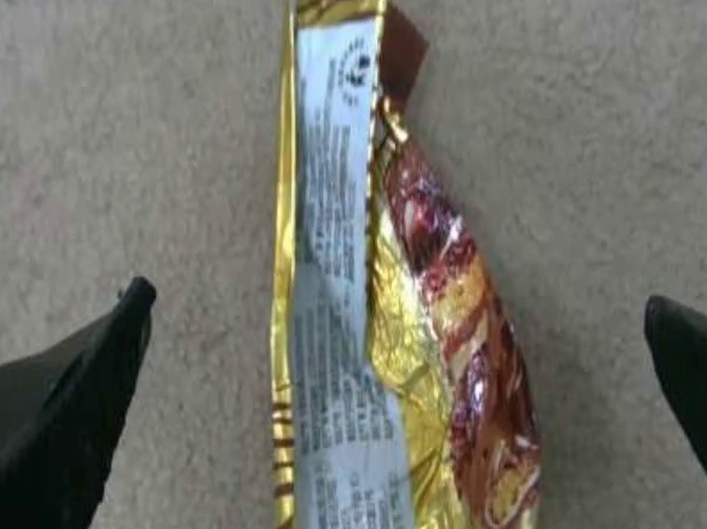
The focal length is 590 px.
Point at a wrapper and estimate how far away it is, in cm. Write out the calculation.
Pixel: (405, 435)
Edge pixels: (273, 309), (500, 305)
Size in pixels = √((500 − 273)² + (309 − 305)²) = 227 px
Actual size ≈ 6.0 cm
Distance from the camera = focal length × actual size ÷ size in pixels = 590 × 6.0 ÷ 227 = 15.6 cm
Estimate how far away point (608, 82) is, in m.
0.174
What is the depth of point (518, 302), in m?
0.163
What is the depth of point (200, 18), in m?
0.201
